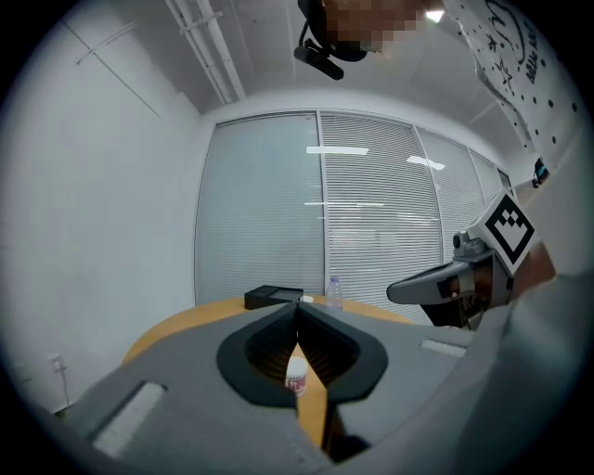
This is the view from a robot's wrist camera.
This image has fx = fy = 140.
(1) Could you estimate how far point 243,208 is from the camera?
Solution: Estimated at 104.5 centimeters.
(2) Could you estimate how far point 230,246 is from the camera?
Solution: Estimated at 102.2 centimeters.
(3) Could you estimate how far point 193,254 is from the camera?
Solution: Estimated at 102.6 centimeters.
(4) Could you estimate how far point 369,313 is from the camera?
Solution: Estimated at 57.6 centimeters.
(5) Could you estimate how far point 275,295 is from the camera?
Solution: Estimated at 71.8 centimeters.
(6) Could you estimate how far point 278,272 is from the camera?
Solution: Estimated at 98.4 centimeters.
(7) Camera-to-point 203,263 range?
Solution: 102.3 centimeters, roughly.
